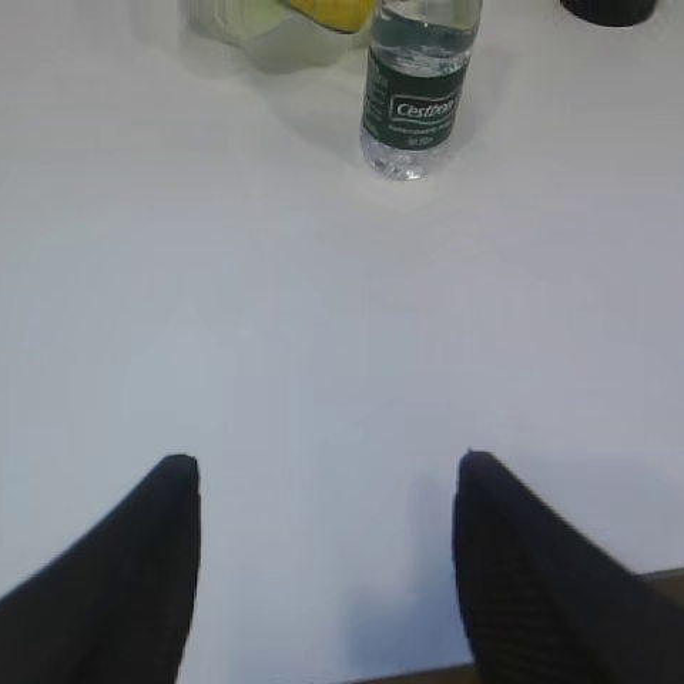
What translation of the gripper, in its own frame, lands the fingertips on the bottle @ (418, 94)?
right: 56 millimetres; up: 48 millimetres; forward: 323 millimetres
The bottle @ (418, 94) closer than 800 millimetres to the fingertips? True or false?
true
